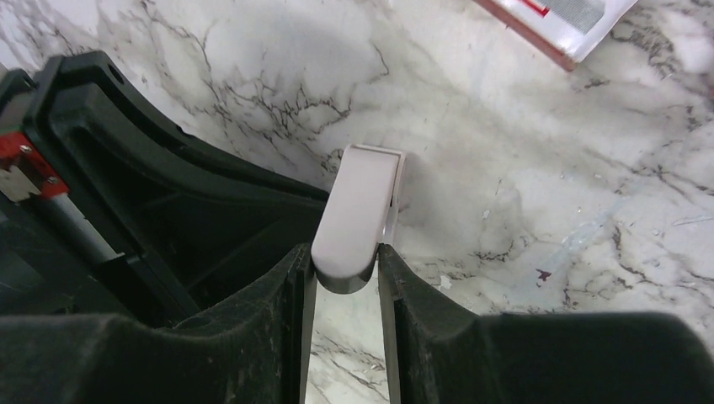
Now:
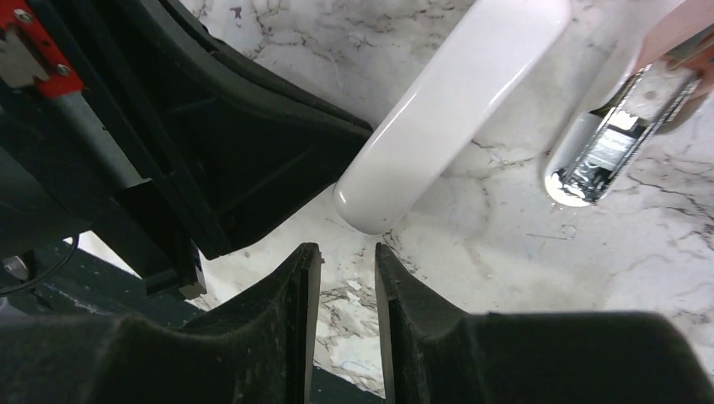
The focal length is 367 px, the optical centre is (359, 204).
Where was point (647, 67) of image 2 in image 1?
out of view
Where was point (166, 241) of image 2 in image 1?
moved
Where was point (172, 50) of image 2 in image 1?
moved
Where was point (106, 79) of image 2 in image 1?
moved
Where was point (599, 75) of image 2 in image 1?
out of view
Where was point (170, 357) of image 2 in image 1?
on the gripper
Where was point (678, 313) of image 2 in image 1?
out of view
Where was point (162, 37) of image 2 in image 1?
moved
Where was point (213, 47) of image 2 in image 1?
moved
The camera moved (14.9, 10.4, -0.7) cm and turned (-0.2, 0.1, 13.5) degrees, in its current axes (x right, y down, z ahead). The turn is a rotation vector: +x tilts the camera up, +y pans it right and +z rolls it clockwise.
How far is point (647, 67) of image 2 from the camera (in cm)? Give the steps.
In image 1: out of view, so can't triangulate
Depth ≈ 11.6 cm
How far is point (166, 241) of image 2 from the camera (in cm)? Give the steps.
In image 1: it moved, so can't triangulate
Depth ≈ 11.6 cm
